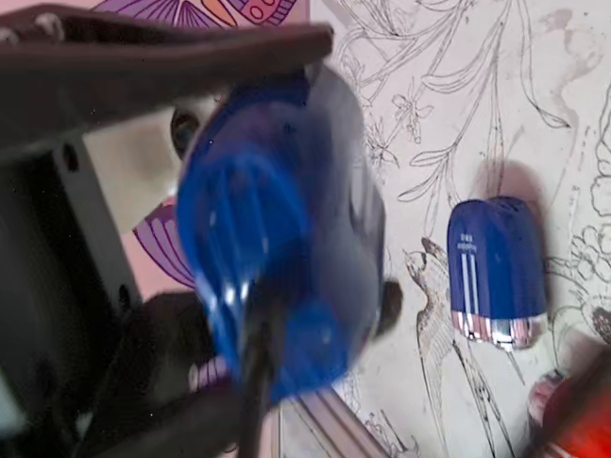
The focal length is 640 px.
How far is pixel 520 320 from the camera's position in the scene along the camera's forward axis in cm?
30.1

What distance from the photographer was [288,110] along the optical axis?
0.397 feet

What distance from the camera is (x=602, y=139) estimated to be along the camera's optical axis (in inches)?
10.57

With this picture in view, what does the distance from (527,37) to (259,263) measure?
0.247m

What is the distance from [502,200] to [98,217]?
216 mm

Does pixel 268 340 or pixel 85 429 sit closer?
pixel 268 340

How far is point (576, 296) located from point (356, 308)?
22.1 cm

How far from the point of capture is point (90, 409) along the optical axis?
157 mm

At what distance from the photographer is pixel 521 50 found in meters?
0.306

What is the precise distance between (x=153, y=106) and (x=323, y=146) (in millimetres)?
32

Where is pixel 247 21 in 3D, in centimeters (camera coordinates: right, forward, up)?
(-5.1, 59.9, 18.4)

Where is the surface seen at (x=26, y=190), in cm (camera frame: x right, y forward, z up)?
(-5.9, 14.6, 0.8)

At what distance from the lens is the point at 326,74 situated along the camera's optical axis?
0.138 meters

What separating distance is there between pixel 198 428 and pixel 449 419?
312 millimetres

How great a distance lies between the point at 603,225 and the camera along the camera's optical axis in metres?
0.276

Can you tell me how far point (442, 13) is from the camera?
0.363 metres

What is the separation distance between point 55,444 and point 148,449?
0.099ft

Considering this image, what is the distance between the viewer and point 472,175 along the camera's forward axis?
14.04 inches

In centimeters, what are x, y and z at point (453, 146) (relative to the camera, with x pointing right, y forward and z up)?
(9.0, 36.9, 4.6)

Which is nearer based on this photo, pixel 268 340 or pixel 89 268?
pixel 268 340
